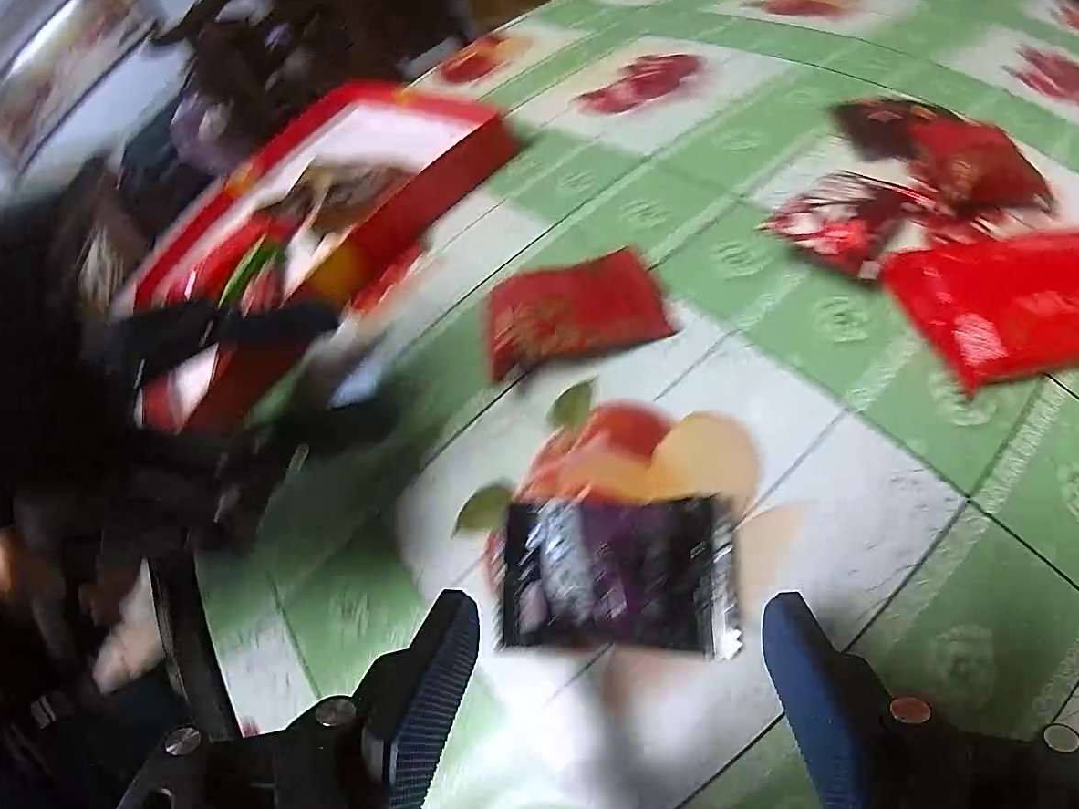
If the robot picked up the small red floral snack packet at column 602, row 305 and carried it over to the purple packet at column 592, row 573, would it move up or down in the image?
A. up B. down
B.
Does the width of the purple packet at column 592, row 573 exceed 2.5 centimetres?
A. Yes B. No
A.
